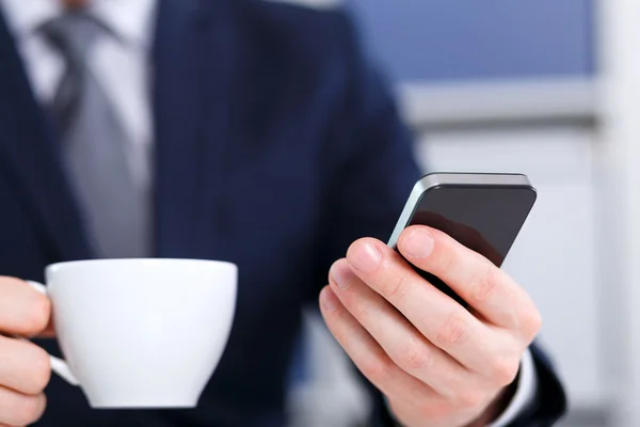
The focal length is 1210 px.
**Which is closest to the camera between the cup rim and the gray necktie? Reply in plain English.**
The cup rim is nearer the lens.

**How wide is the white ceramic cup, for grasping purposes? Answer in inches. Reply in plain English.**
Around 3.6 inches across.

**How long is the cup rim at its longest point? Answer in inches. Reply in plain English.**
3.9 inches or so.

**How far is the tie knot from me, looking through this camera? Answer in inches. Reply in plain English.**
It's roughly 38.3 inches from the lens.

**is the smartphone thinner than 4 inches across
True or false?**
true

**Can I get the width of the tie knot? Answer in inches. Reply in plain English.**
Approximately 1.6 inches.

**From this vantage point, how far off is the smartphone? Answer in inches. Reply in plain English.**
I'd estimate 23.4 inches.

